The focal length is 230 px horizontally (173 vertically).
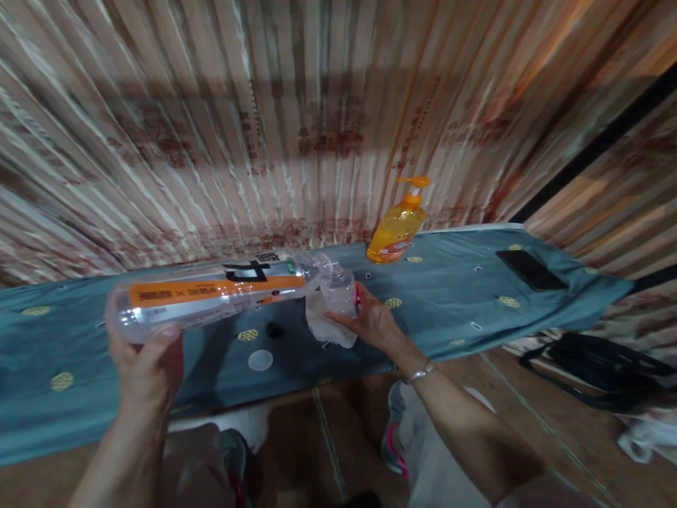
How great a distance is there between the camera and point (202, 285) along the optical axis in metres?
0.202

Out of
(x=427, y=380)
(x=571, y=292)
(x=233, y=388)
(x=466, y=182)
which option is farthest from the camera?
(x=466, y=182)

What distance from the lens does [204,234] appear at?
1014 millimetres

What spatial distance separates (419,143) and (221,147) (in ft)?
2.322

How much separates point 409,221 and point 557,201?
0.874m

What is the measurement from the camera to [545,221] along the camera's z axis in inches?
40.09

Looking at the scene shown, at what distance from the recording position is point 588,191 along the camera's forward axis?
0.919 meters

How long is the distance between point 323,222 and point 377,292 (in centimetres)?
65.2

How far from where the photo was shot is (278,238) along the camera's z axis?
1130 mm

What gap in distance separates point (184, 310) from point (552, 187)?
0.947 m

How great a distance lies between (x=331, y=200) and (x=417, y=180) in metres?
0.621

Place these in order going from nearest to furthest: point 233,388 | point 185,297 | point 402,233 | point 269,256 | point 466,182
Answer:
point 185,297 → point 269,256 → point 233,388 → point 402,233 → point 466,182

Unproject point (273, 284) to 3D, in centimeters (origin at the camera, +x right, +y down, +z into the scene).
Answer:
(-6.9, 4.3, 23.1)

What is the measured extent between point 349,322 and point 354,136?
78.6cm

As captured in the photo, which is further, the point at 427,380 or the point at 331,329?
the point at 331,329

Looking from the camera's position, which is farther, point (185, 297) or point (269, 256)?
point (269, 256)

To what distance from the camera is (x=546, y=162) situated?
0.952 metres

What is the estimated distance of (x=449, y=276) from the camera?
0.579m

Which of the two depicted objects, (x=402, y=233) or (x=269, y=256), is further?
(x=402, y=233)

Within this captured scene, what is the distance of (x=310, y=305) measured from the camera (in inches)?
18.14

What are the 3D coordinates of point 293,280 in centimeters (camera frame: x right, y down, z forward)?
(-5.0, 3.8, 24.0)

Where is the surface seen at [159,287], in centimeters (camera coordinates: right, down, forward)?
(-16.3, 4.1, 18.8)

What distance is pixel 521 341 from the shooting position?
903 mm
